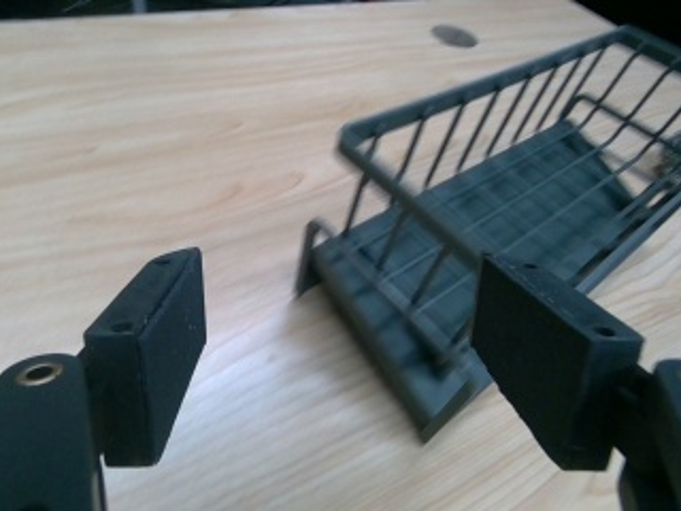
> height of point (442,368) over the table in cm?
2.8
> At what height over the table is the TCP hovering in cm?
11.0
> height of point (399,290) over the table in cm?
3.7
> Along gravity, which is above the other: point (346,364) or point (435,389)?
point (435,389)
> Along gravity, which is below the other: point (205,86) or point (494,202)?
point (205,86)
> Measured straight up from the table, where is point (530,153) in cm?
3.0
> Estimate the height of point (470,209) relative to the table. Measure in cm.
2.8
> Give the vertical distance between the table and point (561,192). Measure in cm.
2.8
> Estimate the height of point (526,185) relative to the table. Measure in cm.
2.8
